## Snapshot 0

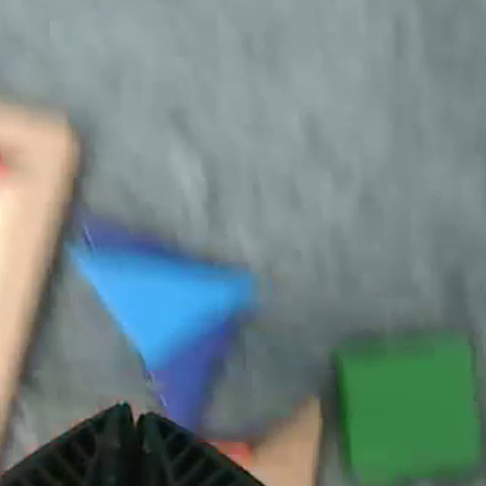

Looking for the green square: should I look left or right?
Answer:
right
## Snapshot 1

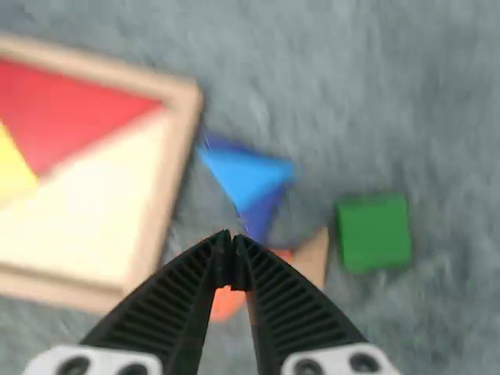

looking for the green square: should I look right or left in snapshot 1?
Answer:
right
